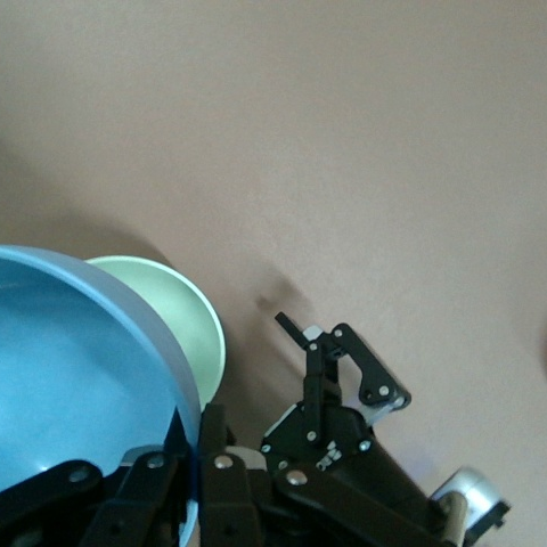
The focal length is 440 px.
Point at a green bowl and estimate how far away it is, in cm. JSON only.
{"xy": [170, 293], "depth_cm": 31.1}
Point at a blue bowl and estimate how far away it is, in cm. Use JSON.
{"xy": [13, 361], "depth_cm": 18.0}
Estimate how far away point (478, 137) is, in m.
0.33
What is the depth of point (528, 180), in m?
0.35
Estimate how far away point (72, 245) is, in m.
0.32
